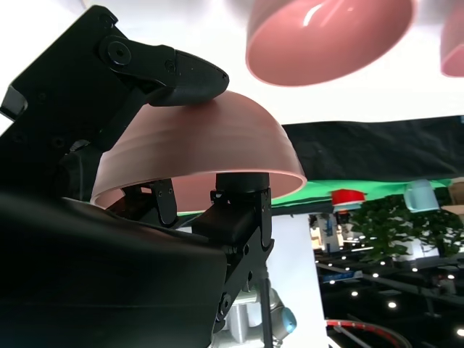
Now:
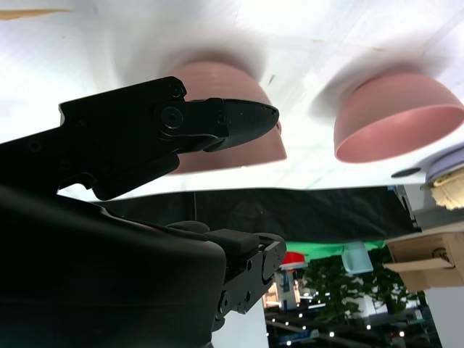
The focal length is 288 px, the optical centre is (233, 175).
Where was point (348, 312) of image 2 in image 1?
[395, 254]
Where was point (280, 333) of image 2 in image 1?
[323, 273]
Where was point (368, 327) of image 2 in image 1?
[414, 269]
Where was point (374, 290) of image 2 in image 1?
[425, 234]
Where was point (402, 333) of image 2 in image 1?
[451, 276]
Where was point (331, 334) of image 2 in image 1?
[375, 275]
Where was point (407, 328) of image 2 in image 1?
[456, 272]
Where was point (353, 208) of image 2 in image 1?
[419, 144]
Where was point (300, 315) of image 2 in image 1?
[343, 258]
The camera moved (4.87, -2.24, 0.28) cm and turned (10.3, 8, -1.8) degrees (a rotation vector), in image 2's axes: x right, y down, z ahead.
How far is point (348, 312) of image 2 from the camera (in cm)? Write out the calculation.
Match in image 1: (395, 254)
Lens distortion: small
Without the rotation = (395, 254) rotated by (-10.3, -8, 1.8) degrees = (351, 310)
Shift in x = 351 - 348 = 3 px, too small to triangulate
Depth: about 355.7 cm
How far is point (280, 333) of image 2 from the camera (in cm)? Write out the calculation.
Match in image 1: (323, 273)
Lens distortion: small
Without the rotation = (323, 273) rotated by (-10.3, -8, 1.8) degrees = (282, 333)
Shift in x = 282 - 280 = 2 px, too small to triangulate
Depth: about 479.3 cm
